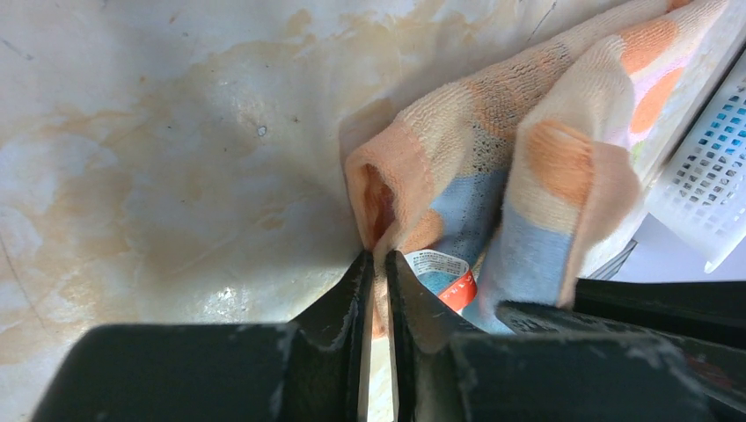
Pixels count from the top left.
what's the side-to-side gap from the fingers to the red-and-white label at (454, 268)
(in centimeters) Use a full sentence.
The lateral move that lines the hand up with the red-and-white label at (454, 268) is 3cm right.
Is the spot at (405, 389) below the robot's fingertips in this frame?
Yes.
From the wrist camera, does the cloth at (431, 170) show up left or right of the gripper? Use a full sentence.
In the photo, the cloth at (431, 170) is found to the right of the gripper.
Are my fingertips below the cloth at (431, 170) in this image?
Yes.
